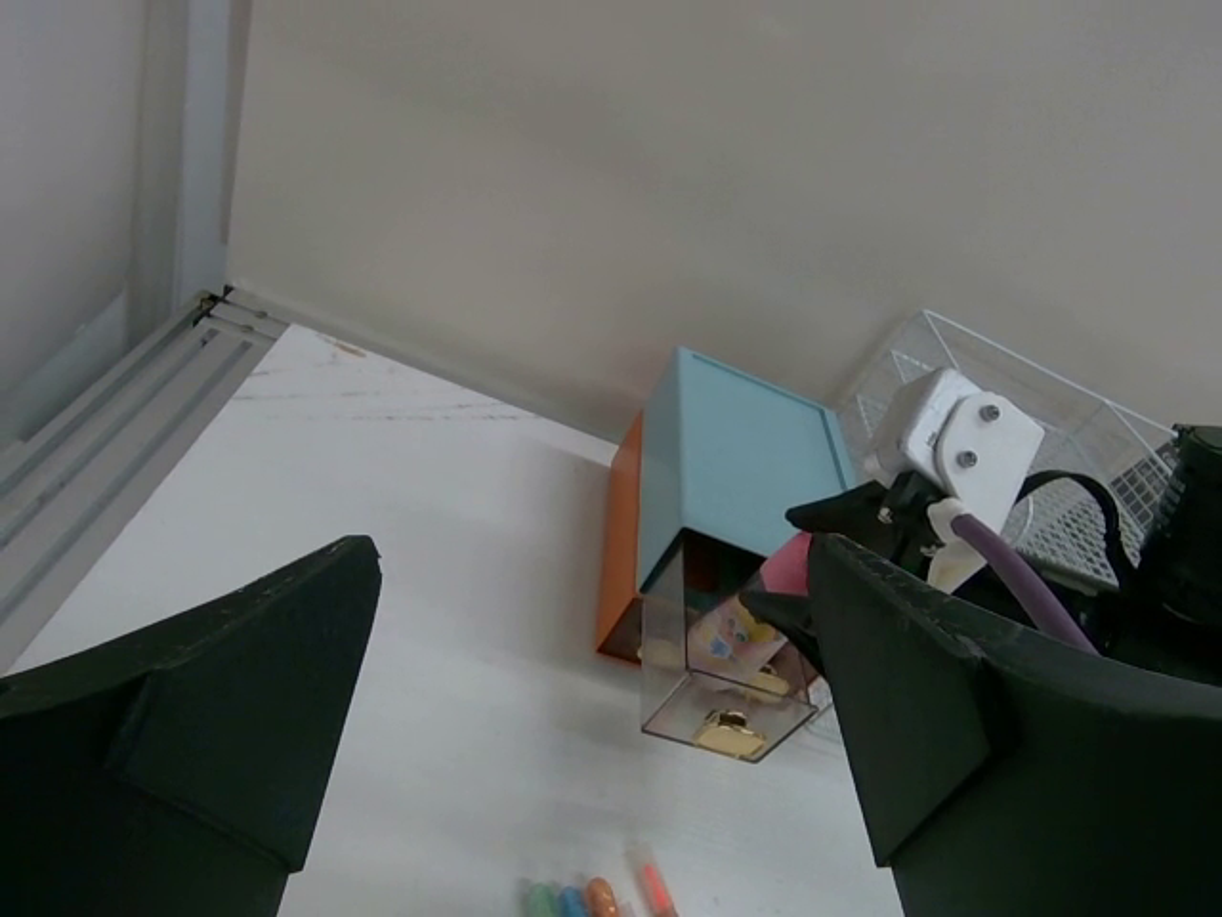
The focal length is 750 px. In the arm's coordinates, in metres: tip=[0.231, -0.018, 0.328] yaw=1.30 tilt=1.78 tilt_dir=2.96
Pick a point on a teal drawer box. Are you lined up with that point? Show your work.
Teal drawer box: at (736, 449)
Where the gripper would land, going straight down: below the image
Gap right in the image ≈ 0.181 m
Gap up in the image ≈ 0.345 m
Image right, in the arm's axes = (cos(yaw), sin(yaw)) = (cos(1.30), sin(1.30)) = (0.267, 0.964)
Image up, in the arm's axes = (-sin(yaw), cos(yaw)) = (-0.964, 0.267)
Move = gap right · image right + gap up · image up = 0.181 · (0.267, 0.964) + 0.345 · (-0.964, 0.267) = (-0.284, 0.267) m
Target = tip + move = (0.231, -0.018) + (-0.284, 0.267) = (-0.053, 0.249) m
Distance to move = √((-0.284)² + 0.267²) = 0.390 m
Lined up (within 0.02 m)? 0.390 ≥ 0.02, so no
